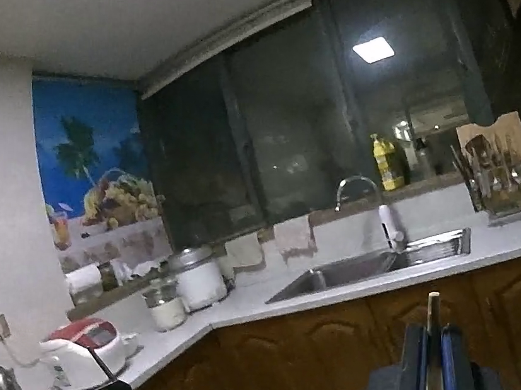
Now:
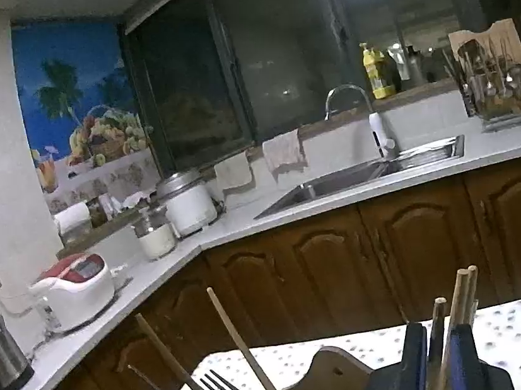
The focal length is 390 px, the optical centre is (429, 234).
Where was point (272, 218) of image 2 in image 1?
[283, 304]
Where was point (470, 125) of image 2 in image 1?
[476, 219]
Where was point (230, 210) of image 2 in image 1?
[240, 287]
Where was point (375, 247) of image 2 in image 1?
[383, 339]
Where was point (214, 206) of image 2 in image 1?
[224, 284]
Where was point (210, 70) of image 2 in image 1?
[224, 147]
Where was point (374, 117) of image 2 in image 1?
[383, 209]
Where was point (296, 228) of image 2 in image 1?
[307, 316]
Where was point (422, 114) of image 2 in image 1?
[429, 206]
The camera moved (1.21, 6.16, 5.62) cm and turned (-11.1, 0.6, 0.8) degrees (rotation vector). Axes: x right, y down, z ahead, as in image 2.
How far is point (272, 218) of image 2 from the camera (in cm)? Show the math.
Same point in image 1: (283, 304)
Lens distortion: too large to triangulate
Depth ≈ 130.3 cm
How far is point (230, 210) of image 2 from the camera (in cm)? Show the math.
Same point in image 1: (240, 287)
Lens distortion: too large to triangulate
Depth ≈ 182.7 cm
